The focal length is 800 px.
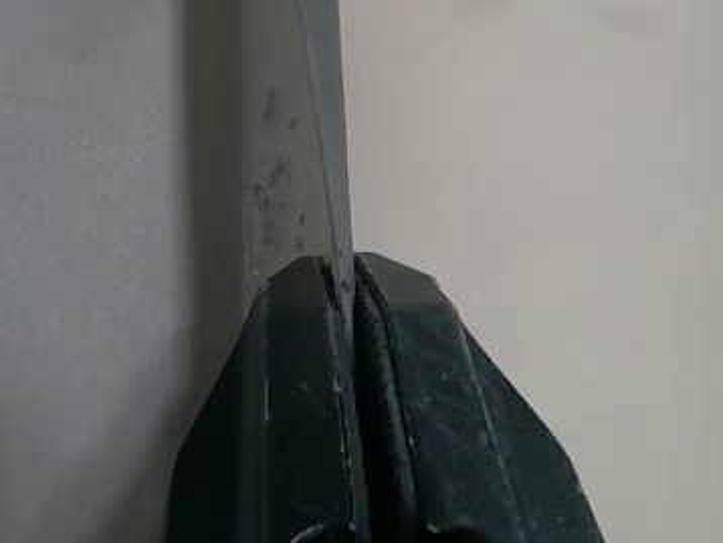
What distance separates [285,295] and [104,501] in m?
0.033

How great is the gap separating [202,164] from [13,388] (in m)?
0.039

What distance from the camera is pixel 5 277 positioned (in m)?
0.095

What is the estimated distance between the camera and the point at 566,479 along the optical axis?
0.066 meters

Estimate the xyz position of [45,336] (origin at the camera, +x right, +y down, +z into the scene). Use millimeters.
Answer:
(-38, 8, 94)

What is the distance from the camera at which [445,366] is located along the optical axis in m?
0.072

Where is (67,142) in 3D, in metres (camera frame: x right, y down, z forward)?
(-0.040, -0.018, 0.104)

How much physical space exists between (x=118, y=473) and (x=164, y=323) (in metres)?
0.019

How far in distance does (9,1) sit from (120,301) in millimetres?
48

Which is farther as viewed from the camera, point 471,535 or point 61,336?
point 61,336

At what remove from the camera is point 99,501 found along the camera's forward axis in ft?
0.289

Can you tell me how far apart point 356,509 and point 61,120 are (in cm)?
7.1

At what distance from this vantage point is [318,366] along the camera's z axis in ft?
0.229

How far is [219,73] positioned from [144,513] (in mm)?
62

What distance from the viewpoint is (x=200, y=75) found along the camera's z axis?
0.113 meters

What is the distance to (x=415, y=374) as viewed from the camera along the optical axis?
0.231 feet

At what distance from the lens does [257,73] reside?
0.113 m

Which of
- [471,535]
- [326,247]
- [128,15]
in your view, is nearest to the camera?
[471,535]

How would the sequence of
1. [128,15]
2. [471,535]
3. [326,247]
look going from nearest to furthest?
[471,535] → [326,247] → [128,15]

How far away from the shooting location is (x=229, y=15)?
0.118 meters

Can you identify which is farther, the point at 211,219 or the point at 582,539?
the point at 211,219

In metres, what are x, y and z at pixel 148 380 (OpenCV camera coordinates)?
(-0.026, 0.013, 0.096)
